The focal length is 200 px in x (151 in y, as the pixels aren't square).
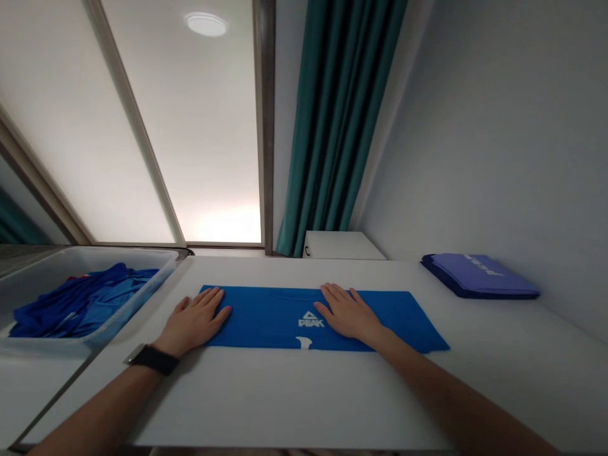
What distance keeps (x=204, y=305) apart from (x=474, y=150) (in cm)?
145.4

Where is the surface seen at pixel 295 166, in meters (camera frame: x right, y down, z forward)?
(-0.057, -0.497, 1.220)

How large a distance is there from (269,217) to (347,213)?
23.17 inches

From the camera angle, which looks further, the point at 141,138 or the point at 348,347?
the point at 141,138

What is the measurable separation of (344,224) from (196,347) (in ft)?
4.221

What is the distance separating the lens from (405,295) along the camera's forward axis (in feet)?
1.624

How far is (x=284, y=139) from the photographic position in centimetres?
116.6

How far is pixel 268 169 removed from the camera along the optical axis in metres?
1.346

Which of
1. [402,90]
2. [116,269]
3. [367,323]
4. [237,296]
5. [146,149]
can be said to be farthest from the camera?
[146,149]

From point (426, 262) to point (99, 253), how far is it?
970mm

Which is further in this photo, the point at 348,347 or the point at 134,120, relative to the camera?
the point at 134,120

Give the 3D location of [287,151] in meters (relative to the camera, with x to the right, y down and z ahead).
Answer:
(-0.100, -0.606, 1.198)

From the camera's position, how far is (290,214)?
1.442 meters

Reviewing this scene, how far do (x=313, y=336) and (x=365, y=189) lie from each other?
4.657 ft

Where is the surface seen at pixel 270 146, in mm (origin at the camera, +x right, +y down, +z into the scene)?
(-213, -678, 1237)

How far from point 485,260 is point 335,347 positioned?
1.863ft

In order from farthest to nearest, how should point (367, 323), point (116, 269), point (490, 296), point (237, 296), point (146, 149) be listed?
1. point (146, 149)
2. point (490, 296)
3. point (116, 269)
4. point (237, 296)
5. point (367, 323)

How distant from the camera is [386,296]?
0.483 m

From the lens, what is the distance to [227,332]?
0.341 meters

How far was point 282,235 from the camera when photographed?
1.596 m

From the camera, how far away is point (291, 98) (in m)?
1.025

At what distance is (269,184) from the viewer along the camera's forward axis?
1418 mm

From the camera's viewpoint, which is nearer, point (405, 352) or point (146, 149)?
point (405, 352)
